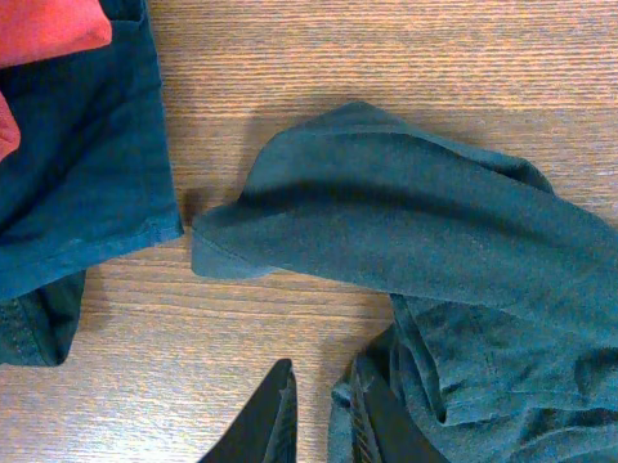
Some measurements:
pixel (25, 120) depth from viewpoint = 7.2 inches
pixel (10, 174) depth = 7.2 inches
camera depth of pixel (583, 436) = 7.4 inches
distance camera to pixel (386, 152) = 7.5 inches
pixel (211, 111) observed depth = 8.9 inches
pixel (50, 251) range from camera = 7.5 inches
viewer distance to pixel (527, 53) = 8.1 inches
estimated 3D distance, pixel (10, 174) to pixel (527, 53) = 9.7 inches
